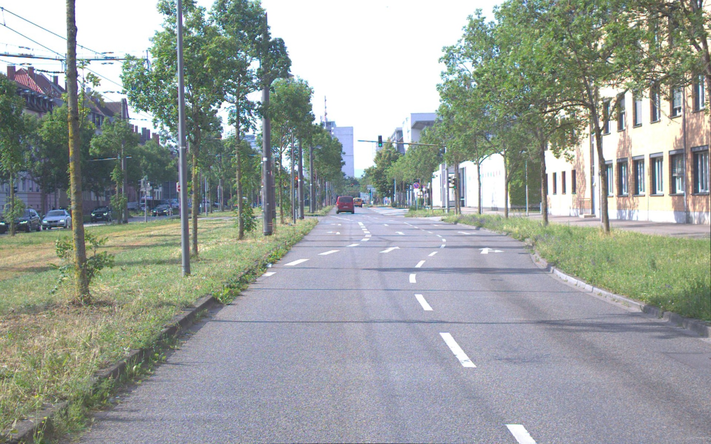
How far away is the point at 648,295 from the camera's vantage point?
1871cm

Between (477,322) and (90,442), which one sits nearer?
(90,442)

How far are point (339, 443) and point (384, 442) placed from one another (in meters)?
0.29

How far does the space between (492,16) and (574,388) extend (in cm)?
4491

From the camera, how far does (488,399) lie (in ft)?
32.9

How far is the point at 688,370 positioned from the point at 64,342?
586cm

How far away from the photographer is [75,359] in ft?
34.4

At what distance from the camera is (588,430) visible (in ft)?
28.8

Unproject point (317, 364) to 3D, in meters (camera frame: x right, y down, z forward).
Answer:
(-0.33, 1.38, 12.01)

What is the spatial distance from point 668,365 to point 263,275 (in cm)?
1397

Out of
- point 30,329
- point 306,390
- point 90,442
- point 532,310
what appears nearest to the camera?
point 90,442

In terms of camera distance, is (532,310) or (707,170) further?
(707,170)

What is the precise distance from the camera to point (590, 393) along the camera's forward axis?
1043cm

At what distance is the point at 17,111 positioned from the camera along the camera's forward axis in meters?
54.8

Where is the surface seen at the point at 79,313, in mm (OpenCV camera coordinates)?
(-3300, 1144, 15273)

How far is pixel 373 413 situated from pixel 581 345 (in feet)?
16.6

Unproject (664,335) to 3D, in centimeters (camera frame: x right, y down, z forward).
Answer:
(366, 138, 1490)

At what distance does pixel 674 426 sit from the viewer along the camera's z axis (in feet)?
29.4

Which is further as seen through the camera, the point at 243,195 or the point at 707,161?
the point at 707,161

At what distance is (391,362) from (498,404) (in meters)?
2.63

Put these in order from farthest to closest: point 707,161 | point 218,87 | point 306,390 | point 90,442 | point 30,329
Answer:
point 707,161, point 218,87, point 30,329, point 306,390, point 90,442

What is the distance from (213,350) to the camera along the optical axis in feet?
42.5

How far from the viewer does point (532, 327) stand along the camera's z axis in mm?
15668
